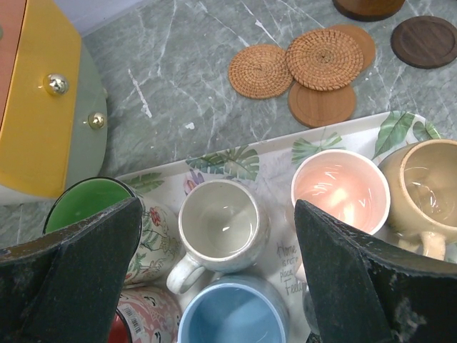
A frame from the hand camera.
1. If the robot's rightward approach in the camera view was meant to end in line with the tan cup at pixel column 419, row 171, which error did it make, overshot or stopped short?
stopped short
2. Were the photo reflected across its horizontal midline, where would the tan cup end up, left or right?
right
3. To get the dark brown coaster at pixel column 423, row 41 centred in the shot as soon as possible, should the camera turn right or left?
right
